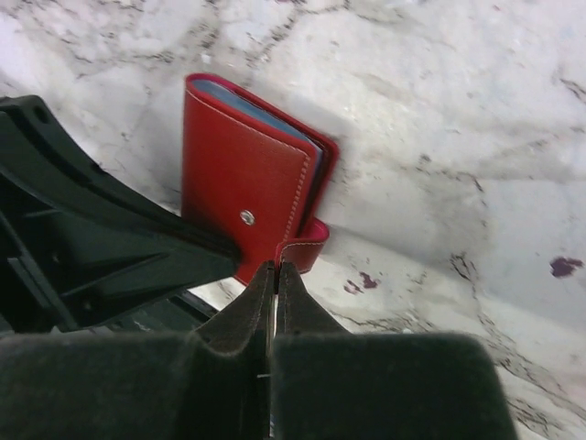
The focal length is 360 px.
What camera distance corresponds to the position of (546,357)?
143 mm

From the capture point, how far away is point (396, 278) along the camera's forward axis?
6.51 inches

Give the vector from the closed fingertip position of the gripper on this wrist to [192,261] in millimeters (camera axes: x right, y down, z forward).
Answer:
(-46, 0, 30)

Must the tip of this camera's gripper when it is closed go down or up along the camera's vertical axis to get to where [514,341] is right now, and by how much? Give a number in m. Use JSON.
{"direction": "down", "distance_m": 0.030}

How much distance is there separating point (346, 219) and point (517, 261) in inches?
2.76

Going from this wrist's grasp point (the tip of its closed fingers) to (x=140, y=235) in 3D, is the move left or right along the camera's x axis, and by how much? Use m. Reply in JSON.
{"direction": "left", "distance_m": 0.066}

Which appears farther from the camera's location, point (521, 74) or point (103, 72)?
point (103, 72)

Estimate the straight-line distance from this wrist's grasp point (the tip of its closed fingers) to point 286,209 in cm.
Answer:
2.7

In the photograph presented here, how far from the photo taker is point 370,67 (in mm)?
130

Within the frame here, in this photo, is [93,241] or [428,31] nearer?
[428,31]

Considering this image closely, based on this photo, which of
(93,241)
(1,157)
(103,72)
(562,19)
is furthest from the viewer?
(103,72)

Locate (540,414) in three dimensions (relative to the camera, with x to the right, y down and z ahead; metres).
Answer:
(0.107, 0.084, 0.156)

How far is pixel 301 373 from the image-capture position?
0.031 m

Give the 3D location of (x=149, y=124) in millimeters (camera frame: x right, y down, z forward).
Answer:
(-88, -59, 215)

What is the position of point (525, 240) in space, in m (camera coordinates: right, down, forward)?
(0.082, 0.006, 0.127)

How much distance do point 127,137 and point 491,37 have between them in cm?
21.2

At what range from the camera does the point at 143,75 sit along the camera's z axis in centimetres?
19.9

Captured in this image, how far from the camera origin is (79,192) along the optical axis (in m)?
0.150

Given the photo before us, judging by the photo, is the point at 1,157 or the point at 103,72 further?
the point at 103,72

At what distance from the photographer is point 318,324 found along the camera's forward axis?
8.3 centimetres

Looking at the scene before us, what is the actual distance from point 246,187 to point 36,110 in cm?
9.6

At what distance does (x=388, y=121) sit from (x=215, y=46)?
0.289 ft

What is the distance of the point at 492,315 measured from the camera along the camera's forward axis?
14.7cm

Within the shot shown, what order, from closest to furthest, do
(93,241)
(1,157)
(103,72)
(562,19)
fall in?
(562,19) → (1,157) → (93,241) → (103,72)

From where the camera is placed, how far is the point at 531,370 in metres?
0.148

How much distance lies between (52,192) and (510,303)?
0.610 ft

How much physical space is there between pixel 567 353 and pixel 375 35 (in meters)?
0.139
